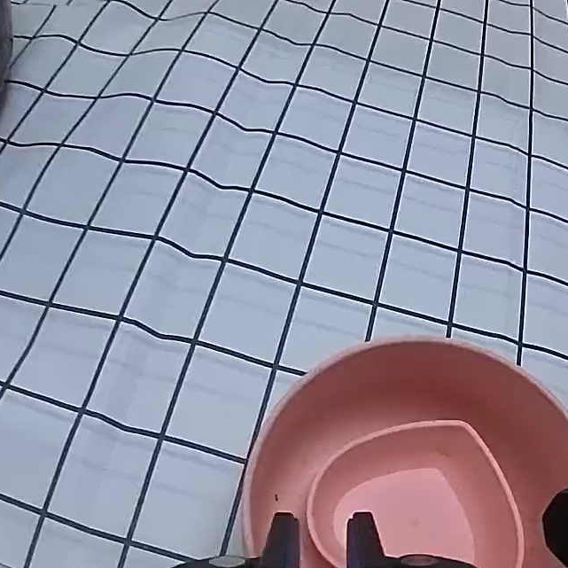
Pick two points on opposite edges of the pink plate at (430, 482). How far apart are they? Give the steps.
Real size ≈ 7.1 cm
Edge pixels: (311, 486), (516, 507)
Apparent size = sqrt((516 - 311)^2 + (507 - 486)^2) = 206 px
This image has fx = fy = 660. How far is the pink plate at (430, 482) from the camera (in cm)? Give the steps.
Depth = focal length * real size / apparent size = 660 * 7.1 / 206 = 22.7 cm
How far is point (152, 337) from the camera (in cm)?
29.9
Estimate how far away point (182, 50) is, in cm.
38.3
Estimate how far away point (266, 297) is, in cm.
31.9
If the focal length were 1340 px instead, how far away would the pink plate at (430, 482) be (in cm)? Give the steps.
Depth = focal length * real size / apparent size = 1340 * 7.1 / 206 = 46.2 cm
